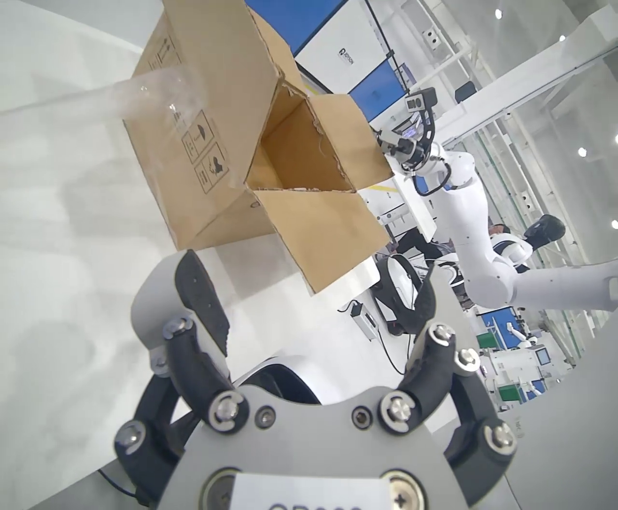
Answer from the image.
I want to know how far the surface at 206,284 is from the camera. Tell me briefly.
Answer:
Estimated at 0.11 m.
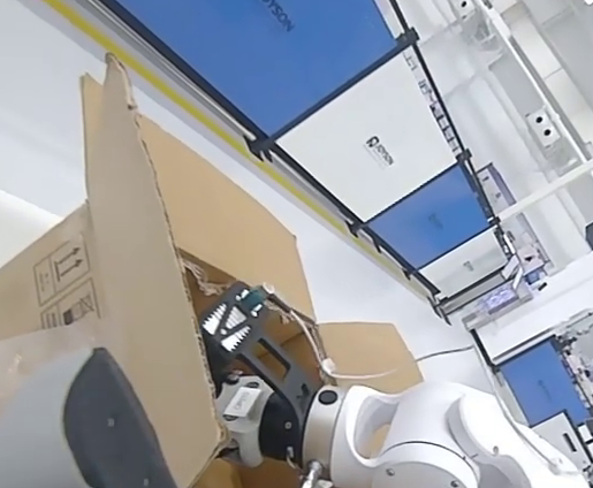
I want to know how far the surface at 586,196 is from the camera. Tell me briefly.
Answer:
Estimated at 6.48 m.
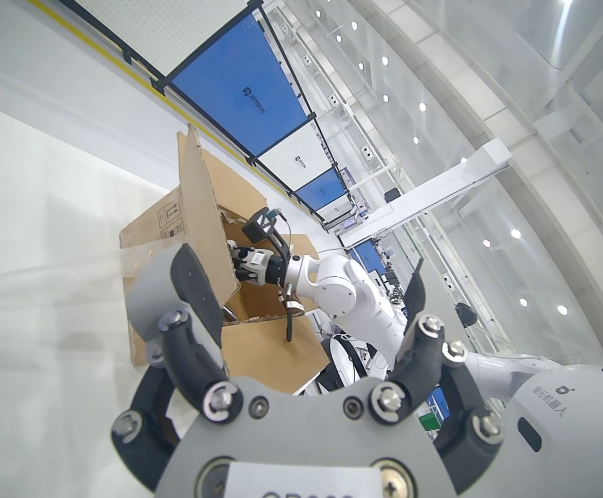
I want to know how far the surface at 301,218 is from the camera. Tell me briefly.
Answer:
Estimated at 4.58 m.
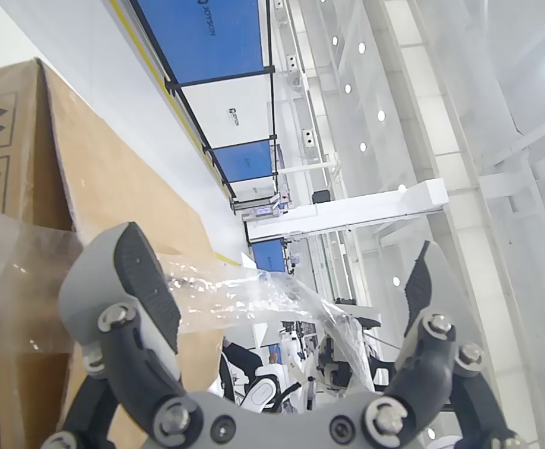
I want to know how far the surface at 498,174 is from the camera. Tell me briefly.
Answer:
Estimated at 4.46 m.
